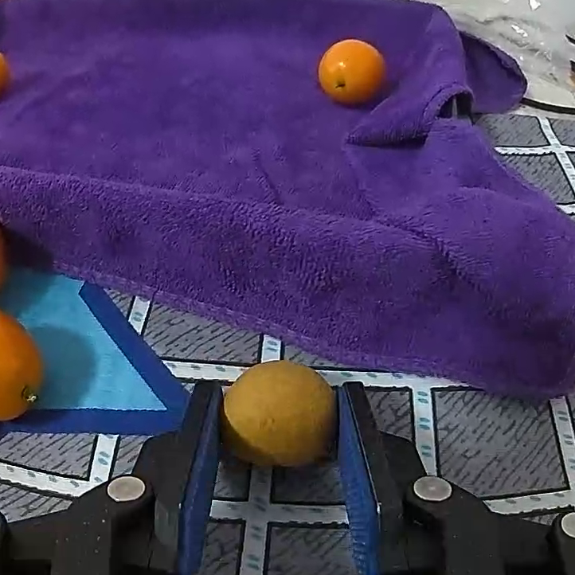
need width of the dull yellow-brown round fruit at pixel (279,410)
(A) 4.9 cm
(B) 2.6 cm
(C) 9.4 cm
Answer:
B
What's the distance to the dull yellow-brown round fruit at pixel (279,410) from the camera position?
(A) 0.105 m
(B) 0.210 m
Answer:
A
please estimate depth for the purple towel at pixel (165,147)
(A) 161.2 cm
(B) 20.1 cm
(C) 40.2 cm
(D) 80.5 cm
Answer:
B
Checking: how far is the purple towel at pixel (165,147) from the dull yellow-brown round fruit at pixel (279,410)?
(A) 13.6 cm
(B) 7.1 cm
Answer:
A
